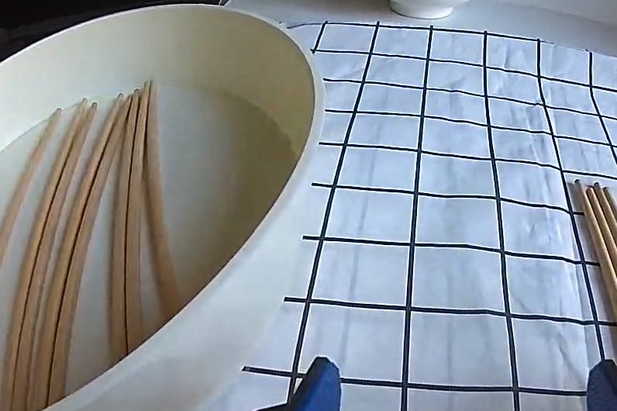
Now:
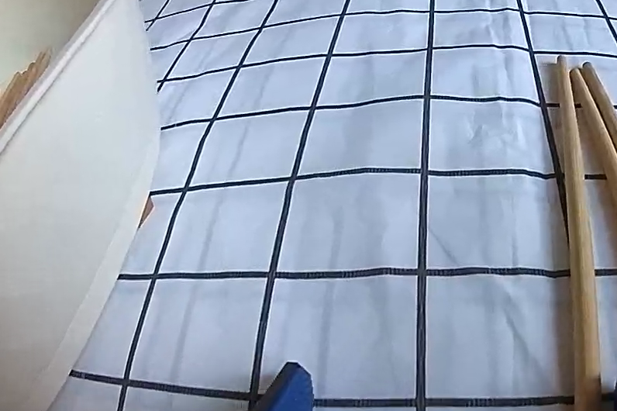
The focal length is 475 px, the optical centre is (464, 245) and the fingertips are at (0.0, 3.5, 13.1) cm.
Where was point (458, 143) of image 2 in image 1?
[520, 234]
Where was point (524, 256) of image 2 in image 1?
[568, 311]
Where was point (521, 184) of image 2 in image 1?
[562, 266]
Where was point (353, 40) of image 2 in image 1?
[433, 141]
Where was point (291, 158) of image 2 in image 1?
[406, 230]
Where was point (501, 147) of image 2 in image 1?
[548, 241]
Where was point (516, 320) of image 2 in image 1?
[565, 350]
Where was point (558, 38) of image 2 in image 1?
[578, 160]
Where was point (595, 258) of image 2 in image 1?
[605, 315]
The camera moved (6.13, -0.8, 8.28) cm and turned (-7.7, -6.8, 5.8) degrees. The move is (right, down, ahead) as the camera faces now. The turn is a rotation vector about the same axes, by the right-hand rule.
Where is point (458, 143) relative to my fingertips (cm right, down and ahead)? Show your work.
Match in image 1: (520, 234)
Lens distortion: small
Without the rotation = (520, 234) rotated by (7.7, 6.8, -5.8) degrees = (575, 160)
Disparity in x = 575 − 458 = 117 px
Pixels from centre = 575 − 464 = 111 px
Depth = (focal length × move right − pixels from centre × move ahead) / disparity = (475 × 6.13 − 111 × 8.28) / 117 = (2911.75 − 919.08) / 117 = 1992.67 / 117 = 17.0 cm
Right of the camera = (x − centre x) × depth / focal length = (458 − 464) × 17.0 / 475 = -0.2 cm
Down from the camera = (y − centre y) × depth / focal length = (143 − 245) × 17.0 / 475 = -3.7 cm
Offset = (right, down, depth) − fingertips = (-0.2, -3.7, 17.0) − (0.0, 3.5, 13.1) = (-0.2, -7.2, 3.9) cm
If I closed now, would that point be between the fingertips? no
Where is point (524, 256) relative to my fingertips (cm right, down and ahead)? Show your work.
Match in image 1: (568, 311)
Lens distortion: small
Without the rotation = (568, 311) rotated by (7.7, 6.8, -5.8) degrees = (631, 234)
Disparity in x = 631 − 524 = 107 px
Pixels from centre = 631 − 464 = 167 px
Depth = (focal length × move right − pixels from centre × move ahead) / disparity = (475 × 6.13 − 167 × 8.28) / 107 = (2911.75 − 1382.76) / 107 = 1528.99 / 107 = 14.3 cm
Right of the camera = (x − centre x) × depth / focal length = (524 − 464) × 14.3 / 475 = 1.8 cm
Down from the camera = (y − centre y) × depth / focal length = (256 − 245) × 14.3 / 475 = 0.3 cm
Offset = (right, down, depth) − fingertips = (1.8, 0.3, 14.3) − (0.0, 3.5, 13.1) = (1.8, -3.2, 1.2) cm
If I closed now, would that point be between the fingertips? no
